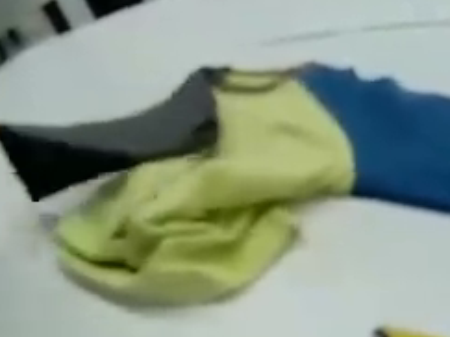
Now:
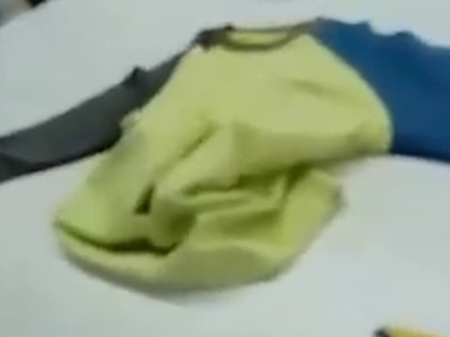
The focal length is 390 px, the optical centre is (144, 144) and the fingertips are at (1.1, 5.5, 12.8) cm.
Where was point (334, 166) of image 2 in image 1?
[297, 204]
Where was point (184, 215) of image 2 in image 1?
[151, 240]
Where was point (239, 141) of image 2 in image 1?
[210, 178]
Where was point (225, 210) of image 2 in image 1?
[185, 238]
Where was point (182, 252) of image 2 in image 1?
[146, 272]
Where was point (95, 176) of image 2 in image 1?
[88, 202]
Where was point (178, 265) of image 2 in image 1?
[142, 283]
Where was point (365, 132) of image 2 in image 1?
[329, 174]
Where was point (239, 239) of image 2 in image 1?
[199, 265]
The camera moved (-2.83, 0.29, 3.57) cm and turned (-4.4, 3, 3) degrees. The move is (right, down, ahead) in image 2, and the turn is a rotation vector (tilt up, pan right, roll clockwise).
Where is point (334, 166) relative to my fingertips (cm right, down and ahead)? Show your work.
Match in image 1: (297, 204)
Lens distortion: too large to triangulate
Estimated depth ≈ 24.5 cm
Right of the camera ≈ 13.0 cm
Down from the camera ≈ 1.5 cm
From the fingertips = (right, down, depth) - fingertips = (13.0, 1.5, 24.5) - (1.1, 5.5, 12.8) = (11.9, -4.0, 11.7) cm
Between the fingers? no
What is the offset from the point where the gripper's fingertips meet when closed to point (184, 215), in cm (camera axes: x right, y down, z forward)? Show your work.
Match in image 1: (151, 240)
Lens distortion: small
Without the rotation = (151, 240) rotated by (4.4, -3, -3) degrees = (135, 209)
Disparity in x = 135 - 184 = -49 px
Pixels from centre = 135 - 144 = -9 px
Depth = (focal length * move right - pixels from centre * move ahead) / disparity = (390 * (-2.83) - (-9) * 3.57) / (-49) = (-1103.7 - (-32.13)) / (-49) = -1071.57 / (-49) = 21.9 cm
Right of the camera = (x - centre x) * depth / focal length = (184 - 144) * 21.9 / 390 = 2.2 cm
Down from the camera = (y - centre y) * depth / focal length = (215 - 144) * 21.9 / 390 = 4.0 cm
From the fingertips = (right, down, depth) - fingertips = (2.2, 4.0, 21.9) - (1.1, 5.5, 12.8) = (1.1, -1.5, 9.1) cm
Between the fingers? no
